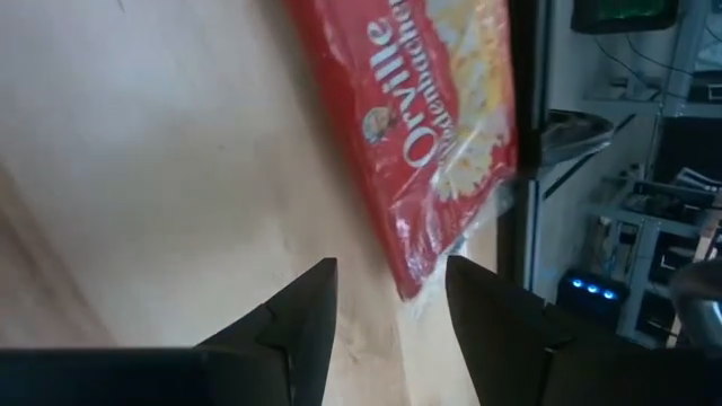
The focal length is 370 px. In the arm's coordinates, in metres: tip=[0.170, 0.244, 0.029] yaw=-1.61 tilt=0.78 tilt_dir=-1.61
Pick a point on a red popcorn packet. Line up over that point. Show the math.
Red popcorn packet: at (434, 107)
Going straight down, the gripper lands at: (320, 234)
Error right in the picture: about 0.042 m
Error up in the picture: about 0.044 m
Picture right, in the arm's axes = (cos(yaw), sin(yaw)) = (cos(-1.61), sin(-1.61)) = (-0.039, -0.999)
Picture up, in the arm's axes = (-sin(yaw), cos(yaw)) = (0.999, -0.039)
Move = error right * picture right + error up * picture up = 0.042 * (-0.039, -0.999) + 0.044 * (0.999, -0.039) = (0.042, -0.044) m
Target = tip + move = (0.170, 0.244) + (0.042, -0.044) = (0.212, 0.200) m
Distance to move = sqrt(0.042^2 + (-0.044)^2) = 0.061 m
Lined up before the move (within 0.02 m)? 0.061 >= 0.02, so no
